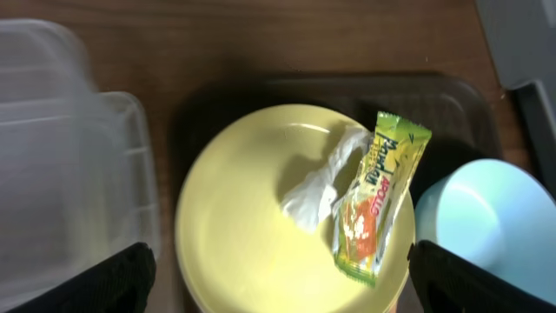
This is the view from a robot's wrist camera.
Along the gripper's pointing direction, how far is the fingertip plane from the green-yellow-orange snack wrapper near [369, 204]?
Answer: I'd say 117 millimeters.
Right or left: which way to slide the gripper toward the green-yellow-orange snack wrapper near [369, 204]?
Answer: Right, judging by the image.
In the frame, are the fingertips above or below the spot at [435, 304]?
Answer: The fingertips appear above the spot at [435, 304] in the frame.
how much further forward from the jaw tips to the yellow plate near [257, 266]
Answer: About 91 millimeters along the axis.
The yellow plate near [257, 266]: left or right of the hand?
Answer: Looks like left.
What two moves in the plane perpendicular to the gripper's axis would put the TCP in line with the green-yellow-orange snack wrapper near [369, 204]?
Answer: Move 73 millimeters to the right and 62 millimeters down.
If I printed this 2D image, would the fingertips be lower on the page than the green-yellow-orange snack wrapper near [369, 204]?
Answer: Yes.
